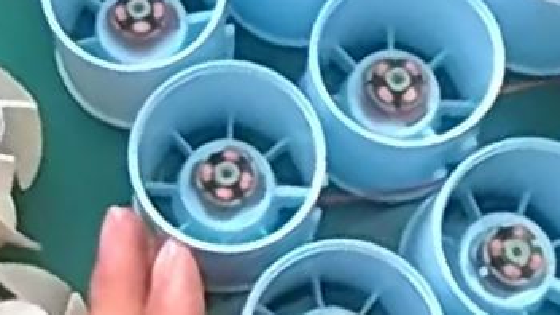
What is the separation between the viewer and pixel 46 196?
1.130ft

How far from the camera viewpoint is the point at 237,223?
0.329 metres

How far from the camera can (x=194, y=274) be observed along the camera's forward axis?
0.280 metres

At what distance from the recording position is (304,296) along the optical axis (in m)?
0.338

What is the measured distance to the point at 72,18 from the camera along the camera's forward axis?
0.348 metres

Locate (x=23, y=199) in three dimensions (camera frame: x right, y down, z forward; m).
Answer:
(-0.077, 0.013, 0.342)

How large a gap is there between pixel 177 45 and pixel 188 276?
0.289ft

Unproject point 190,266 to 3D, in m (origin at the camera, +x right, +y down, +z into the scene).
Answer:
(-0.022, 0.026, 0.280)

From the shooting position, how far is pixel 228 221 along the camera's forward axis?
32.8cm

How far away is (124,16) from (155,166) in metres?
0.046

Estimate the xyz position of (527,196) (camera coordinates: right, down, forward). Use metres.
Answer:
(0.073, 0.011, 0.346)

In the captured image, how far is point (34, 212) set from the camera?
1.126ft

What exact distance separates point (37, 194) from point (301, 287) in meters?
0.084

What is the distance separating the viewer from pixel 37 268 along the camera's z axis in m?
0.332

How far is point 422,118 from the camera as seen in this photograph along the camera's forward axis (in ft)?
1.102
